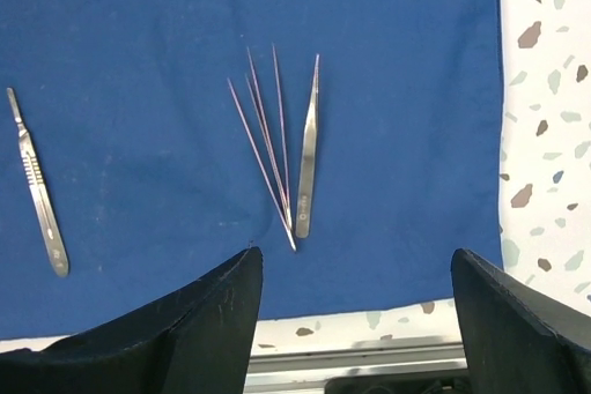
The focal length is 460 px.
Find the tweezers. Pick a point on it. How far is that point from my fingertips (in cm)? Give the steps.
Where the fingertips would meet: pixel (356, 260), depth ~ 14.9 cm
Tweezers: pixel (308, 147), depth ~ 32.5 cm
Ahead = object depth - fingertip depth = 32.5 - 14.9 = 17.6 cm
Right of the fingertips ~ -3.6 cm
Down from the fingertips ~ -6.0 cm
Distance = sqrt(ahead**2 + right**2 + down**2) = sqrt(17.6**2 + (-3.6)**2 + (-6.0)**2) = 18.9 cm
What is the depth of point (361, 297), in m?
0.36
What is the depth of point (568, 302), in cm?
37.9
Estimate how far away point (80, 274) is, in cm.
33.6
